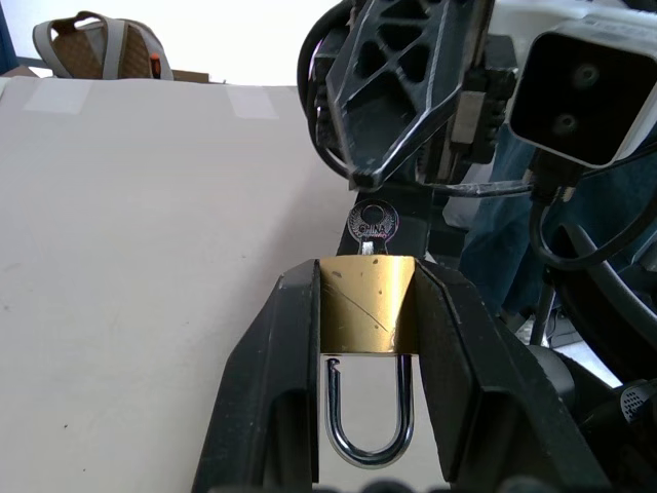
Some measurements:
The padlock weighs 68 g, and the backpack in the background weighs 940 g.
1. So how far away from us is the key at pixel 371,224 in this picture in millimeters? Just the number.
124
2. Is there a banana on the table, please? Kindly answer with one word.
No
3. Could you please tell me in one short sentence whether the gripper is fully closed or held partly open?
The gripper is partly open, with its jaws closed around an object.
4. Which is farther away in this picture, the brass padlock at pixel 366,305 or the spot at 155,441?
spot at 155,441
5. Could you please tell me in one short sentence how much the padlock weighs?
The padlock weighs 68 g.
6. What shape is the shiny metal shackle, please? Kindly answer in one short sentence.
The shackle is U-shaped.
